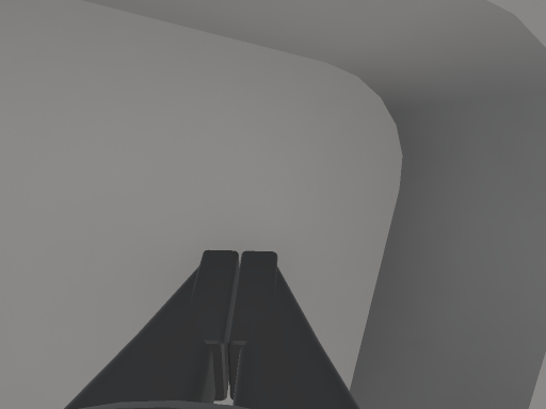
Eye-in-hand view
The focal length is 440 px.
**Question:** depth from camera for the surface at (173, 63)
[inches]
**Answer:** 4.3 inches.

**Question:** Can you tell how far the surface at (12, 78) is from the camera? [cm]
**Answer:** 10.5 centimetres.

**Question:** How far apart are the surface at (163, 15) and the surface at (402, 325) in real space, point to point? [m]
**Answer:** 0.093 metres.

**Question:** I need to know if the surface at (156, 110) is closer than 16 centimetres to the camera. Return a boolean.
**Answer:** True

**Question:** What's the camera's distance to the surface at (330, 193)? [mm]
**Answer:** 121 millimetres.

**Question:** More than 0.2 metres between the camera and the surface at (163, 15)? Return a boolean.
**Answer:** False

